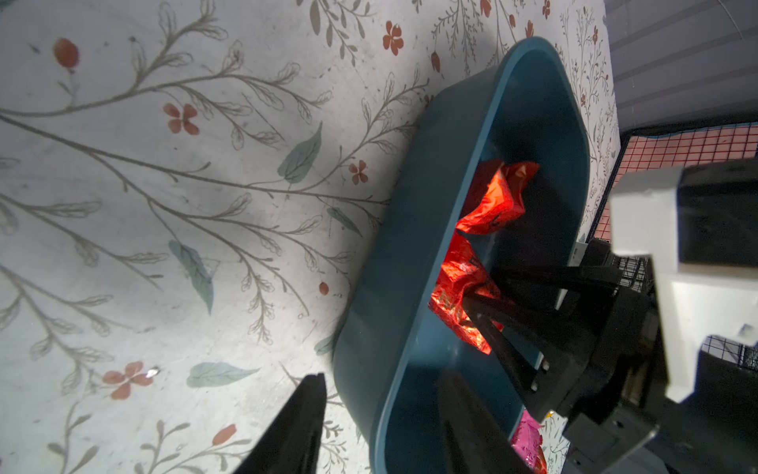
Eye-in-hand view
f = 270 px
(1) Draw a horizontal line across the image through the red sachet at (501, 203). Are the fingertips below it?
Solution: Yes.
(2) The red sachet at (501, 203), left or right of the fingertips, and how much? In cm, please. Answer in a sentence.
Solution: The left-right offset of the red sachet at (501, 203) with respect to the end effector is 9.0 cm right.
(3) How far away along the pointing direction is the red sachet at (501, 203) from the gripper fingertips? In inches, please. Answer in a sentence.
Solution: Measured along the approach axis, the fingertips are short of the red sachet at (501, 203) by 4.8 in.
